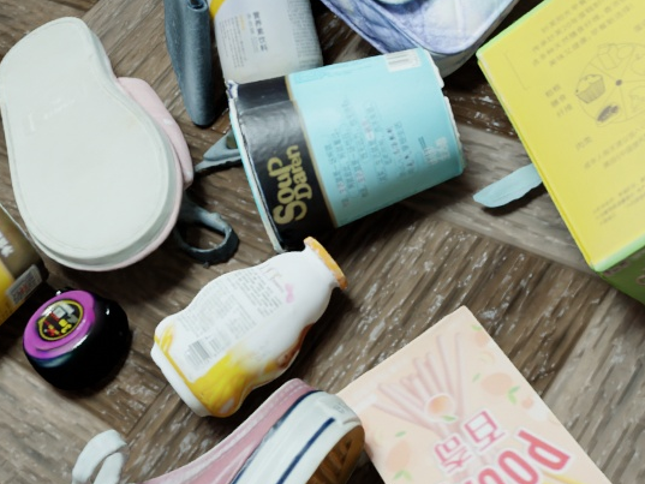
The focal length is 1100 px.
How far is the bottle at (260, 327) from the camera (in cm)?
60.1
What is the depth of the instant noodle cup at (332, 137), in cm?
64.7
